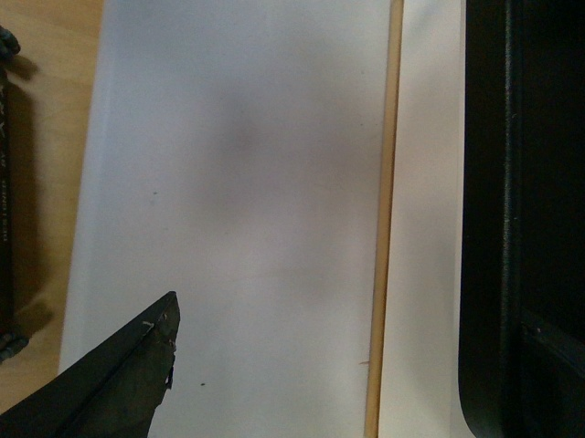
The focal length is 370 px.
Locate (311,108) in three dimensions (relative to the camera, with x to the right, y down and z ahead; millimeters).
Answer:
(12, -76, 238)

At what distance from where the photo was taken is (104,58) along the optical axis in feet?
0.636

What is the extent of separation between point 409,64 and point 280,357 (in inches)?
8.64

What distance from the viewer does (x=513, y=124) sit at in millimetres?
86

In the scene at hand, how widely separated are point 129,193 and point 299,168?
0.102 metres

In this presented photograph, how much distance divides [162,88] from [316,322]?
0.168 m

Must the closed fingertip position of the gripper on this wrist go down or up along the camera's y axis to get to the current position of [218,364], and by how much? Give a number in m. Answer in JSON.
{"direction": "down", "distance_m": 0.059}

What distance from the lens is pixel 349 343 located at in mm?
242

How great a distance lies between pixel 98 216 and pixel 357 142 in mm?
167

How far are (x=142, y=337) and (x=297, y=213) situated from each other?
0.520 ft

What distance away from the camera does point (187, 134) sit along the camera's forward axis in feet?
0.677

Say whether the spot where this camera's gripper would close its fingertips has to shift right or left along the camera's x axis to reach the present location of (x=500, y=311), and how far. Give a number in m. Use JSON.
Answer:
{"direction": "right", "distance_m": 0.040}

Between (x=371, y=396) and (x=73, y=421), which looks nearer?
(x=73, y=421)

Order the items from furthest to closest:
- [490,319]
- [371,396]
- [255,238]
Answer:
[371,396], [255,238], [490,319]

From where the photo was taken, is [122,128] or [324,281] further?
[324,281]

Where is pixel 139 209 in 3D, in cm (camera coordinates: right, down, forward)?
(-8.3, -0.8, 19.5)

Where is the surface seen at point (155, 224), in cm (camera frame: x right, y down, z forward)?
(-7.5, 0.1, 19.8)

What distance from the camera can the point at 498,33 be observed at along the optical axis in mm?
91

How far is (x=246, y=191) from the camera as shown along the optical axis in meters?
0.219

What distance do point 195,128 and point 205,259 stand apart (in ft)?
0.248

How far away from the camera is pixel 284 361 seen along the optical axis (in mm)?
226

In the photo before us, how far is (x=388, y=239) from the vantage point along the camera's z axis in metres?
0.256

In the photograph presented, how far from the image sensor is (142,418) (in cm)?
8.3

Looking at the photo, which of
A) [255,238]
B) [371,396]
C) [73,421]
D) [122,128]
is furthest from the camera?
[371,396]

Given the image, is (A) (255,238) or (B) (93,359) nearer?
(B) (93,359)

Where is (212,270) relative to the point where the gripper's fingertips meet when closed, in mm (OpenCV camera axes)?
(-54, 5, 110)

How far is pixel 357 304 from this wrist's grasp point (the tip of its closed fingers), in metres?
0.152
